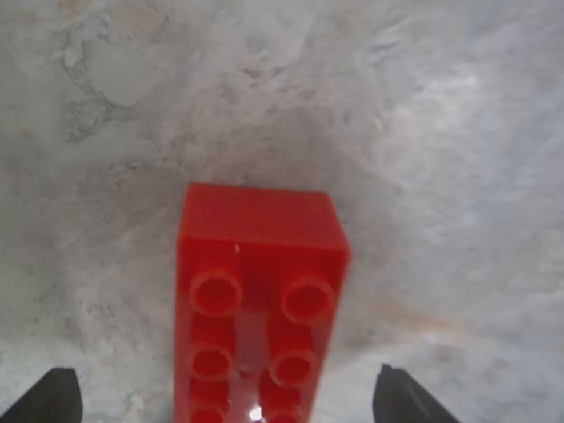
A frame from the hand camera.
Where along the depth axis is the red brick at x=260, y=327, counting from the camera in meters? Leave out the unit.
0.072

What's the sideways correction so the jaws line up with the red brick at x=260, y=327 in meters?
right 0.006

From the end effector's own viewpoint, up or down to point at the red brick at x=260, y=327?
up

